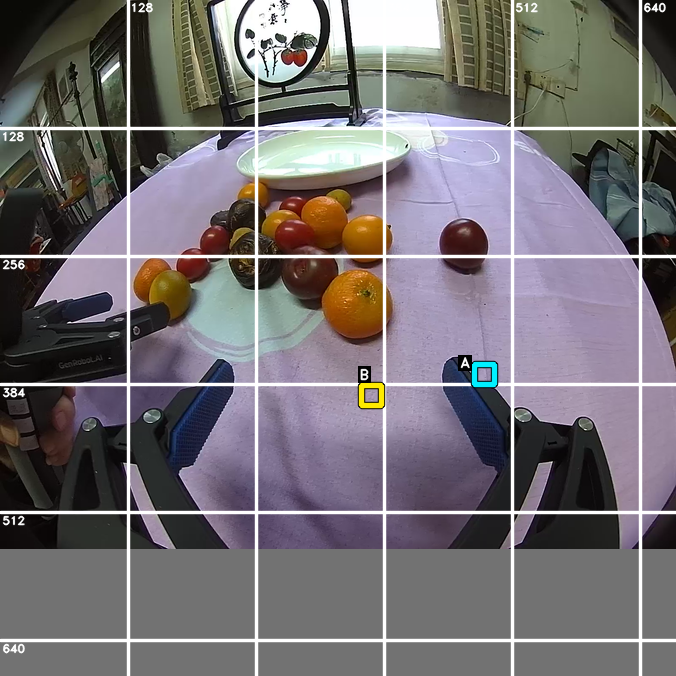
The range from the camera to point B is 13.7 centimeters.
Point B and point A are 7.1 centimeters apart.
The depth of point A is 13.5 centimeters.
